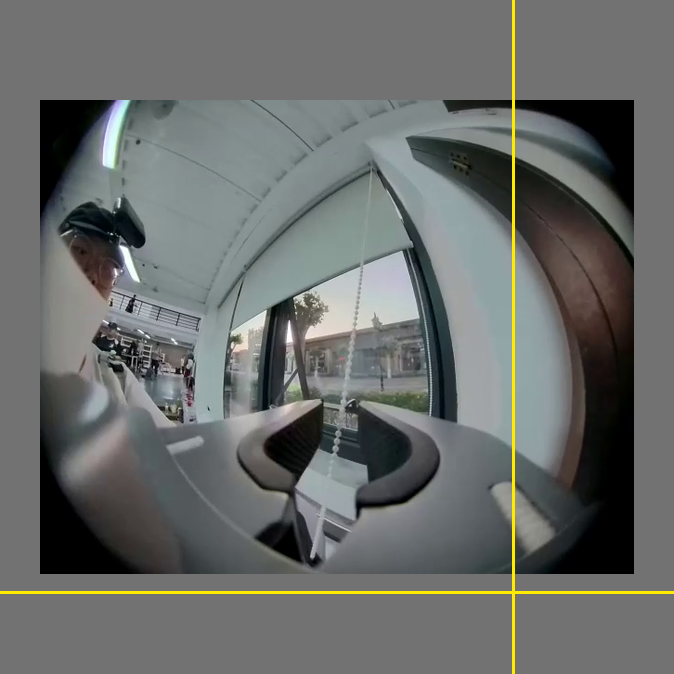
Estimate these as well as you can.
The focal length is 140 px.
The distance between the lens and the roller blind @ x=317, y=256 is sixty-three centimetres.
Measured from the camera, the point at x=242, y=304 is one hundred sixteen centimetres away.
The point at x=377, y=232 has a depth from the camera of forty-six centimetres.
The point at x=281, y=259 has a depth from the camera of eighty-eight centimetres.
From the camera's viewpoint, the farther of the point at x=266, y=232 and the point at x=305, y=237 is the point at x=266, y=232.
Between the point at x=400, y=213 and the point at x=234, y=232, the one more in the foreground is the point at x=400, y=213.
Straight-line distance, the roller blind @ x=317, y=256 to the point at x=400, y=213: forty-one centimetres.
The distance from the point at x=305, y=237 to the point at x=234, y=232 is one hundred thirty-five centimetres.
